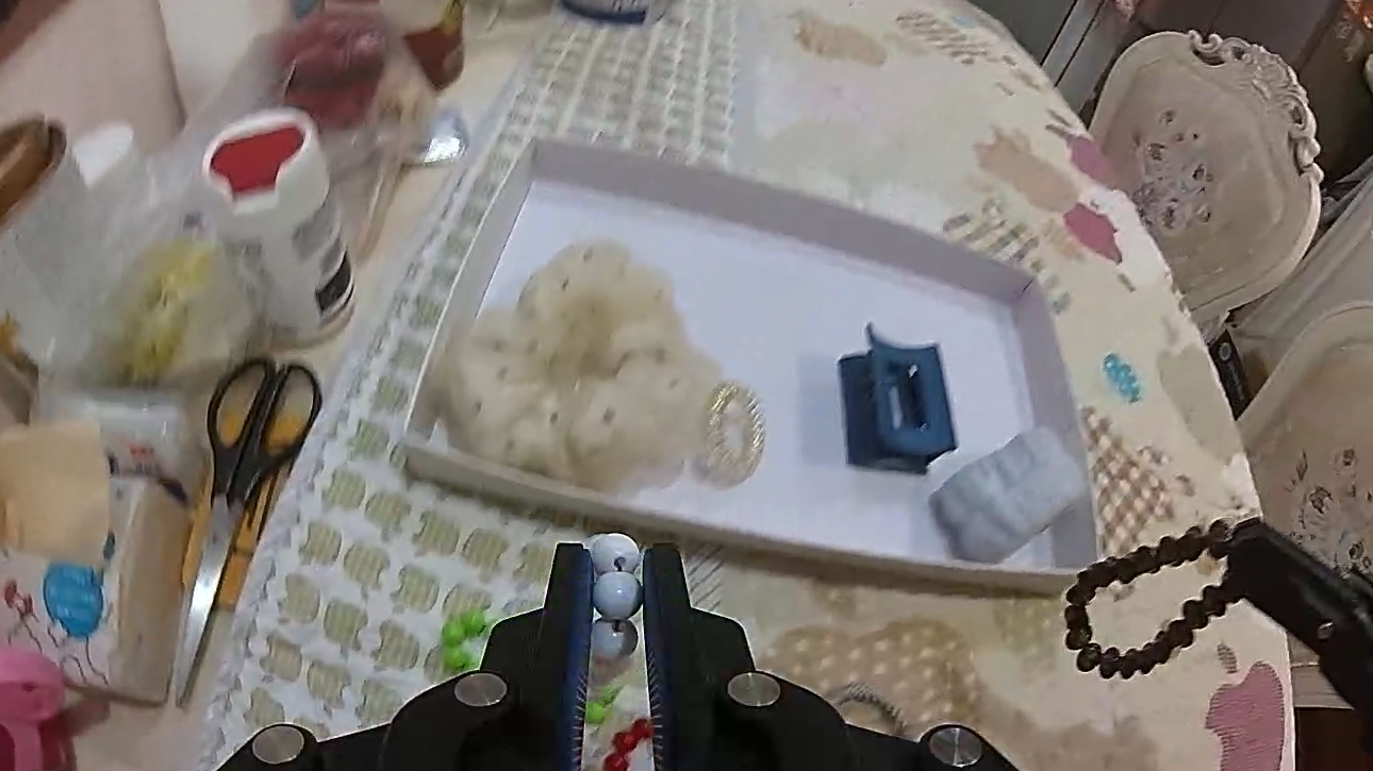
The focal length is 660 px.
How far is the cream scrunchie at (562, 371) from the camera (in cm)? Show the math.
Real size: about 10.2 cm
Edge pixels: (516, 300), (651, 482)
Size in pixels = sqrt((651 - 516)^2 + (482 - 300)^2) = 227 px
Depth = focal length * real size / size in pixels = 660 * 10.2 / 227 = 29.7 cm
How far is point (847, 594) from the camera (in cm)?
27.1
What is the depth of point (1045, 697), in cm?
25.0
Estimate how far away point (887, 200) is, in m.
0.428
